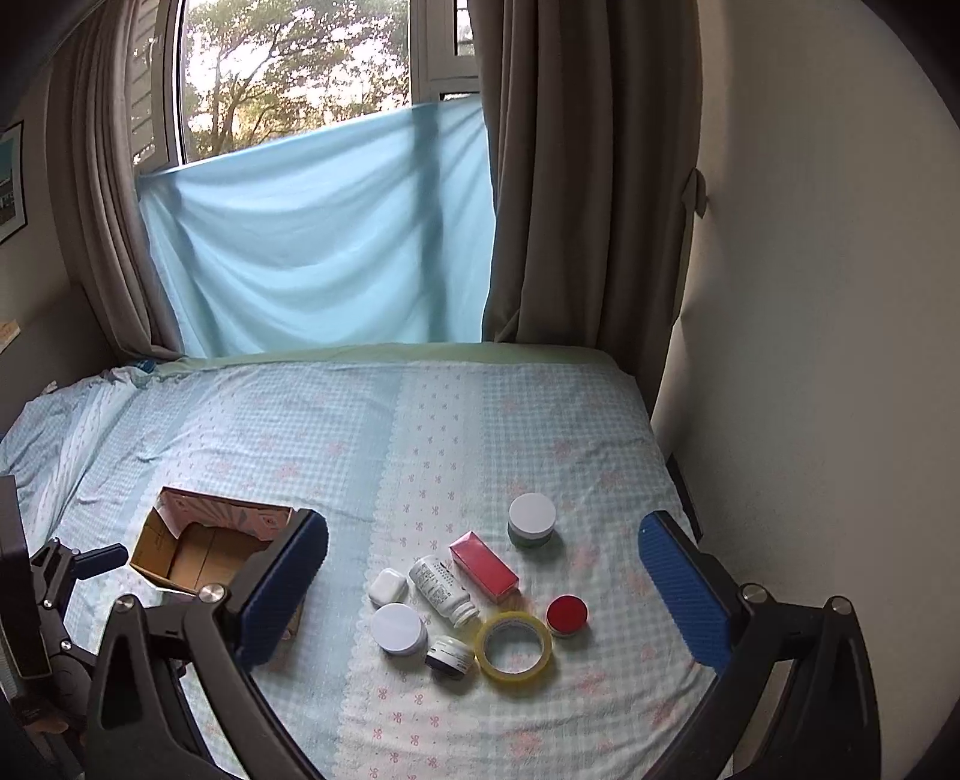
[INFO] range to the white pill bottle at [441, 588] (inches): 16.1
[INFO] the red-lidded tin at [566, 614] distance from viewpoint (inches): 15.0
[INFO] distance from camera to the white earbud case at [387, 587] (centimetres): 43.3
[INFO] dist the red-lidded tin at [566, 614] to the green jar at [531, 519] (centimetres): 13.4
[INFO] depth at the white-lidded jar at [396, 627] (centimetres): 37.7
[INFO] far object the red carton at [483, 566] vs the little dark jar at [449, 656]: red carton
